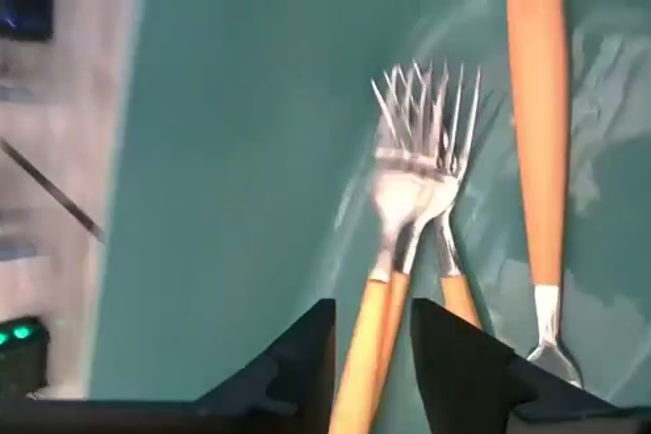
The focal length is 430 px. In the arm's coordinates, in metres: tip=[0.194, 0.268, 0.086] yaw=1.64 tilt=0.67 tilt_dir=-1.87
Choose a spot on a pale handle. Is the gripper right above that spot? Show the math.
Pale handle: at (534, 119)
Going straight down, the gripper lands at: (487, 262)
Offset right in the image ≈ 0.018 m
Offset up in the image ≈ 0.059 m
Image right, in the arm's axes = (cos(yaw), sin(yaw)) = (cos(1.64), sin(1.64)) = (-0.069, 0.998)
Image up, in the arm's axes = (-sin(yaw), cos(yaw)) = (-0.998, -0.069)
Move = offset right × image right + offset up × image up = 0.018 × (-0.069, 0.998) + 0.059 × (-0.998, -0.069) = (-0.060, 0.014) m
New position = tip + move = (0.194, 0.268) + (-0.060, 0.014) = (0.134, 0.282) m
Distance to move = √((-0.060)² + 0.014²) = 0.062 m
Lined up (within 0.02 m)? 0.062 ≥ 0.02, so no
